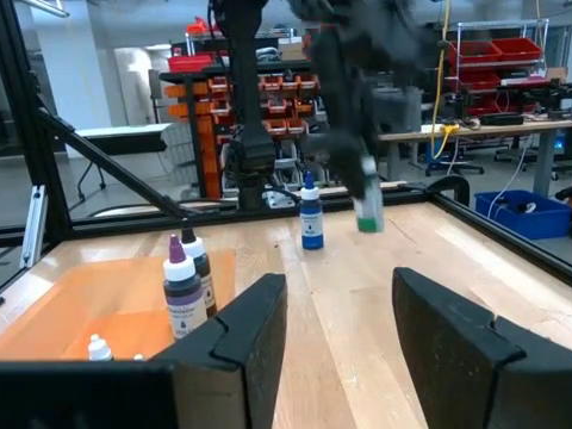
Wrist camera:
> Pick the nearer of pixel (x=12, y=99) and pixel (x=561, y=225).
pixel (x=12, y=99)
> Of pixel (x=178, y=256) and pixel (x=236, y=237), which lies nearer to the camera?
pixel (x=178, y=256)
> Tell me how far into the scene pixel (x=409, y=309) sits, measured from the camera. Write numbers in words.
ninety-one millimetres
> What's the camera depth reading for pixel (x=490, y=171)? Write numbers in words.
three thousand seven hundred seventy-nine millimetres
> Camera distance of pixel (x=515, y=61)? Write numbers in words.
three thousand five hundred thirty-five millimetres
